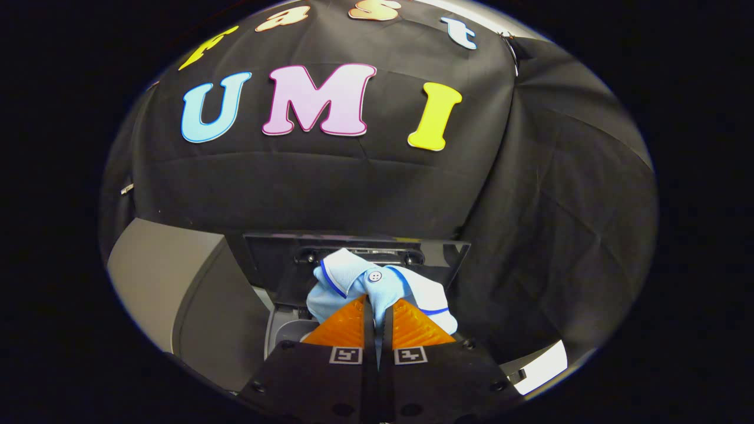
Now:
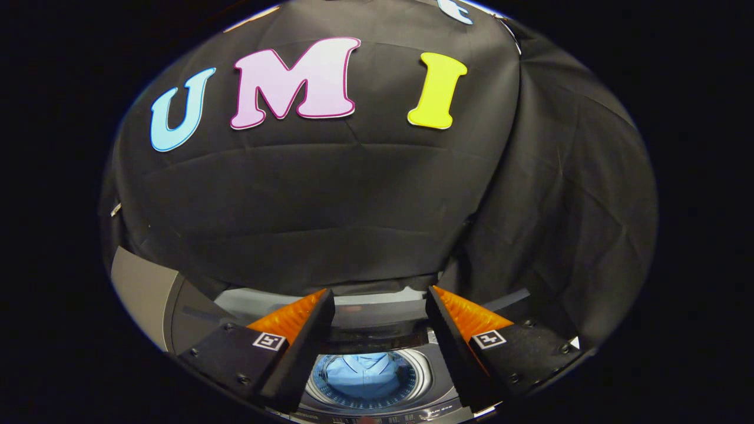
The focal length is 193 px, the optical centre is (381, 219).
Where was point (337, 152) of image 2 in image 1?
[351, 164]
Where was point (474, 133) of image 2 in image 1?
[462, 156]
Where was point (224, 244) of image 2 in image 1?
[242, 230]
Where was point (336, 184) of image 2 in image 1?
[347, 189]
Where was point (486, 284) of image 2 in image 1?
[471, 288]
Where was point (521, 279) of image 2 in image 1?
[503, 285]
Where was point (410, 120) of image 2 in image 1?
[409, 142]
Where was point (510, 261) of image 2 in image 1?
[492, 268]
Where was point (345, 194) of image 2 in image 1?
[353, 198]
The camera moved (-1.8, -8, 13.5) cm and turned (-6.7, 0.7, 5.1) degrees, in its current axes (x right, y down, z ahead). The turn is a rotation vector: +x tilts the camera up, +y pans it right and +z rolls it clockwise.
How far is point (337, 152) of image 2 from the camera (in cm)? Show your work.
Same point in image 1: (351, 164)
Lens distortion: too large to triangulate
Depth ≈ 47.9 cm
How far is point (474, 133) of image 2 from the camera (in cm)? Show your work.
Same point in image 1: (462, 156)
Lens distortion: too large to triangulate
Depth ≈ 51.9 cm
